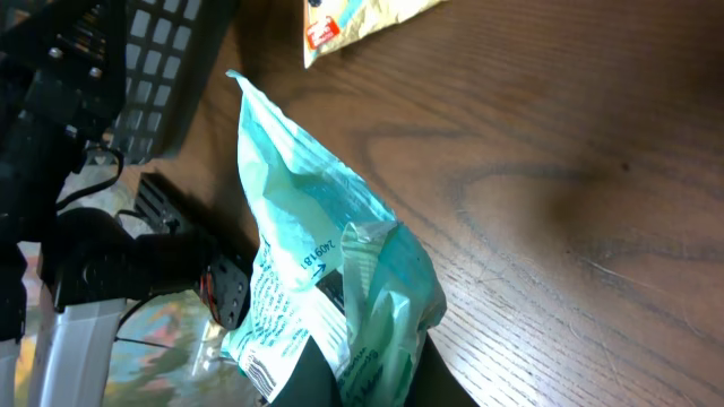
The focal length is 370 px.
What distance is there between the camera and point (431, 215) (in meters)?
0.277

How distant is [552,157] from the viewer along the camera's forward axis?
229 millimetres

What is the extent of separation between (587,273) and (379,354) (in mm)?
199

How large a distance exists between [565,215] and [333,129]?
203mm

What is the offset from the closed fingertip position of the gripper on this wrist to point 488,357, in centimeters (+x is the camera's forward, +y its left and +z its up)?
(15.4, -8.8, -7.1)

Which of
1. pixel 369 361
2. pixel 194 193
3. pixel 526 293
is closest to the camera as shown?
pixel 369 361

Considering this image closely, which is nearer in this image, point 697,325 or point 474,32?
point 697,325

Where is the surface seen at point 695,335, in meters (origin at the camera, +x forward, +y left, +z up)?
(0.187, -0.173, -0.068)

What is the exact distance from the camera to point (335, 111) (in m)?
0.337

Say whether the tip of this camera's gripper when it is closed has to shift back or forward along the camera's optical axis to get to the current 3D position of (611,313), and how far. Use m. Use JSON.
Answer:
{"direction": "forward", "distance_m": 0.113}

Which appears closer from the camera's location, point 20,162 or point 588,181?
point 588,181

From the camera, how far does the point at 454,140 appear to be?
10.56 inches

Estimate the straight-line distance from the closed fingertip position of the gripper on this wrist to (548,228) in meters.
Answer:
0.181

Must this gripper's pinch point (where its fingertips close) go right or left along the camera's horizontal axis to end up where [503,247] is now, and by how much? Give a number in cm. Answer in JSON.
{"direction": "right", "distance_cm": 9.7}

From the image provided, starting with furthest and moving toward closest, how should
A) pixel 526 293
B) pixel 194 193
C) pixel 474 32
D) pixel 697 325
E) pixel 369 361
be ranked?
pixel 194 193 → pixel 474 32 → pixel 526 293 → pixel 697 325 → pixel 369 361

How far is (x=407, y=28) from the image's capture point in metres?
0.294

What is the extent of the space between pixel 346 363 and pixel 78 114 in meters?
0.271

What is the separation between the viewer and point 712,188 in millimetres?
185

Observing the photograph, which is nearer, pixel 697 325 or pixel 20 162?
pixel 697 325

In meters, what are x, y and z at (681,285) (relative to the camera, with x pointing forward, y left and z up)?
(0.191, -0.169, -0.044)

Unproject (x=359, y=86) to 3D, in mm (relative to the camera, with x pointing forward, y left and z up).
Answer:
(322, 0, 101)

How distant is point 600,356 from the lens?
0.211 meters

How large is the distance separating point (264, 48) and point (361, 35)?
0.164 meters

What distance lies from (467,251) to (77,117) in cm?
28.2

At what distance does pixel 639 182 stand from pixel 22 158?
0.393 meters

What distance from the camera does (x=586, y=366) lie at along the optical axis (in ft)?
0.704

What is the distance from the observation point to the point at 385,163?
303 mm
